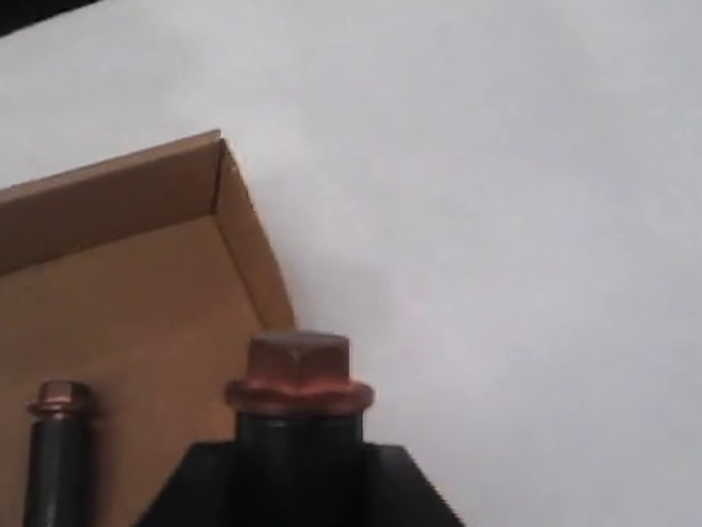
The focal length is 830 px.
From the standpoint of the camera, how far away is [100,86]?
0.33 meters

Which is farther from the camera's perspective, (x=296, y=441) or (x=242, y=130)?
(x=242, y=130)

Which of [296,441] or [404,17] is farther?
[404,17]

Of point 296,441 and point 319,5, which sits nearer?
point 296,441

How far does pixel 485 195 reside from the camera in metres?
0.35

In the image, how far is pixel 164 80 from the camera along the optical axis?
1.126 ft

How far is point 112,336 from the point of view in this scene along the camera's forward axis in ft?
0.92

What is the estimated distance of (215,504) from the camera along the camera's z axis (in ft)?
0.31

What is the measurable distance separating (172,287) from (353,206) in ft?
0.27

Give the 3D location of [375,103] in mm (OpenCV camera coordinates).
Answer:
(10, -68, 361)

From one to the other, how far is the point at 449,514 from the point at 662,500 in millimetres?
239

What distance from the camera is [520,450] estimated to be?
0.30m

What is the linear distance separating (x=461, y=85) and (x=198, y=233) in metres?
0.14

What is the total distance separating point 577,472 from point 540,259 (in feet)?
0.29

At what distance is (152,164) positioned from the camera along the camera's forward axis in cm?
24.8

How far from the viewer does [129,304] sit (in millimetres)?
287

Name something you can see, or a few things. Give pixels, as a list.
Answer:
- box (5,225)

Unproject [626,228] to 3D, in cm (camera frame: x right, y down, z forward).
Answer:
(11.6, -1.4, 36.4)
